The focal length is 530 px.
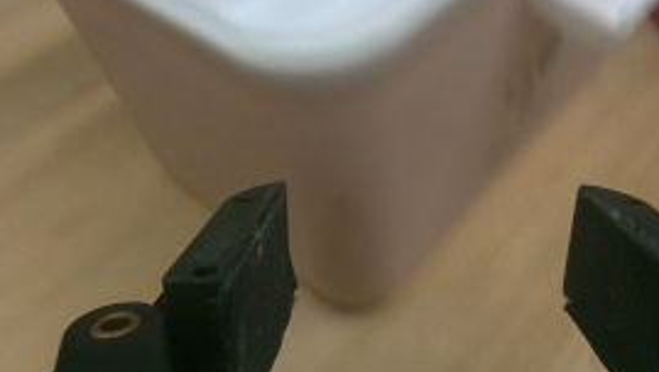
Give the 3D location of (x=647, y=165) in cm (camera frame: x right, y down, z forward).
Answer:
(15.4, -1.0, 24.2)

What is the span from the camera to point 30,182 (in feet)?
0.95

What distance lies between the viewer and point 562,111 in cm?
27.2

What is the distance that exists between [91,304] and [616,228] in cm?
21.9

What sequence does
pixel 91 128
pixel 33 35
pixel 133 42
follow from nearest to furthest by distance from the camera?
pixel 133 42 → pixel 91 128 → pixel 33 35

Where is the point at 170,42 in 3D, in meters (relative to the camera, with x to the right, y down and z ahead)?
(-0.043, -0.039, 0.152)

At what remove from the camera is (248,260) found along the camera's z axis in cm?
7.8

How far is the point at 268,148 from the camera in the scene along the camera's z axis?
158mm

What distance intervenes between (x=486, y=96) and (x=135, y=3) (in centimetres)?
11.2

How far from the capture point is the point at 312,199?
0.540 ft

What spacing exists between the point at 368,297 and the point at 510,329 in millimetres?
58

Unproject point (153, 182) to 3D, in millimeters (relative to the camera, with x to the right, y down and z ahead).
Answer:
(-88, -2, 278)

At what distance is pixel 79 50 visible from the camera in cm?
36.1

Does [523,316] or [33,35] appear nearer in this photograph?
[523,316]

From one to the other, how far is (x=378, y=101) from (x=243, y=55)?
34 millimetres

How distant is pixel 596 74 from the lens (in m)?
0.29

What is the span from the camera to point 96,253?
254 mm

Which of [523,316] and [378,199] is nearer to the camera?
[378,199]

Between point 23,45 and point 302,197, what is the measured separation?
0.30 meters

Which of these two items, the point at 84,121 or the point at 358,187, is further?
the point at 84,121

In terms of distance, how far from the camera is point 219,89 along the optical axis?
151 mm

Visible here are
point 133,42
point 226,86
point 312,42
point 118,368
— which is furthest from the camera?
point 133,42
